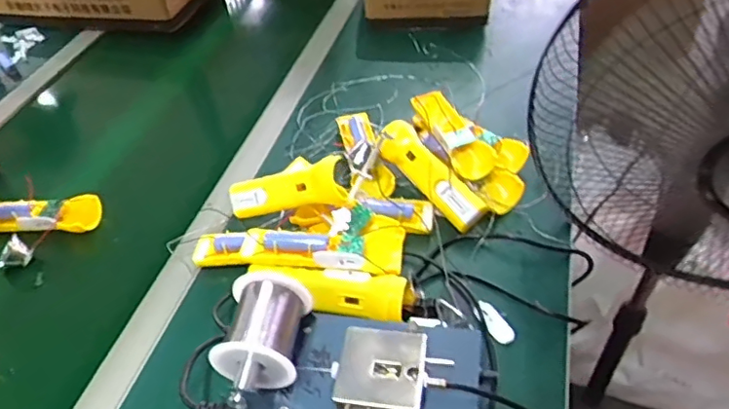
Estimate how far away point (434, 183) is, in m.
0.65
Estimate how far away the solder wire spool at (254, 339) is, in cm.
44.2
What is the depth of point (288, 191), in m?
0.62
